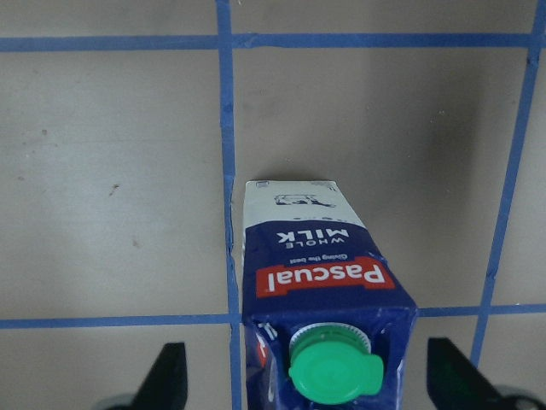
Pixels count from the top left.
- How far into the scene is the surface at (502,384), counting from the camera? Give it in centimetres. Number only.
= 41.0
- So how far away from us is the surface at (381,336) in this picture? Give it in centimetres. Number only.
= 15.8
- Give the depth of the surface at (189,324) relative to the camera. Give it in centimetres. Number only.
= 37.1
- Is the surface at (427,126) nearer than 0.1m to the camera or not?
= No.
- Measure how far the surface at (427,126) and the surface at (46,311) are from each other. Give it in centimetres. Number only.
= 37.0
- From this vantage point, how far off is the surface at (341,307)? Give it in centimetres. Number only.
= 15.5
